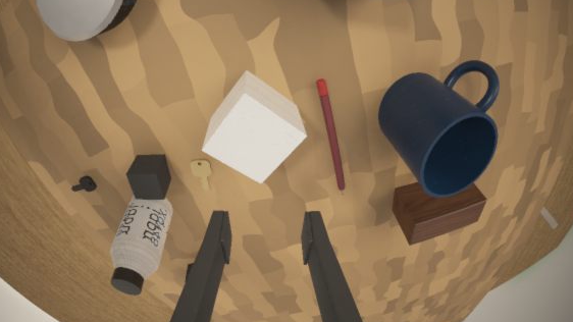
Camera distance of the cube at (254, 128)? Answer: 0.178 m
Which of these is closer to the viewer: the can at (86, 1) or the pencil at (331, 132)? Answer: The can
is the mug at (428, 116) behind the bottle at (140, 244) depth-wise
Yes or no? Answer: No
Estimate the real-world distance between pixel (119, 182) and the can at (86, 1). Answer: 0.194 m
